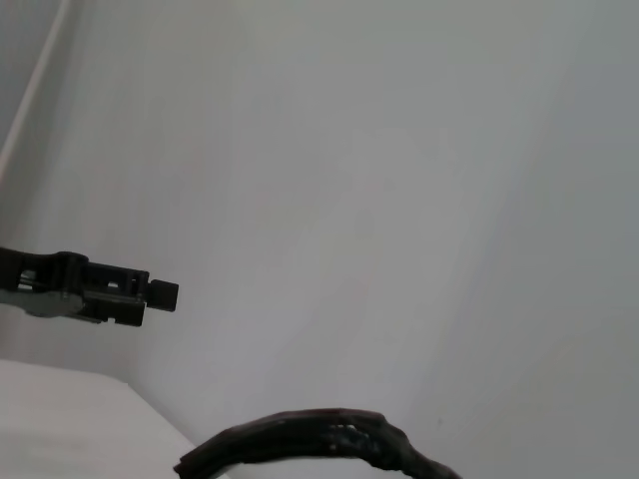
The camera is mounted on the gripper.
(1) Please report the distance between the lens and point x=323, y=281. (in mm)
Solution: 593 millimeters.
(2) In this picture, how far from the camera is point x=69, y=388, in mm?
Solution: 677 millimeters.
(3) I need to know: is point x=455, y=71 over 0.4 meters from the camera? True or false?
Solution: True.
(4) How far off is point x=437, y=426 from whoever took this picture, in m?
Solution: 0.478 meters.
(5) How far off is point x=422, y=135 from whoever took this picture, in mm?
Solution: 557 millimeters.
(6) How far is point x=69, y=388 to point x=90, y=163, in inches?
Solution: 16.4 inches.
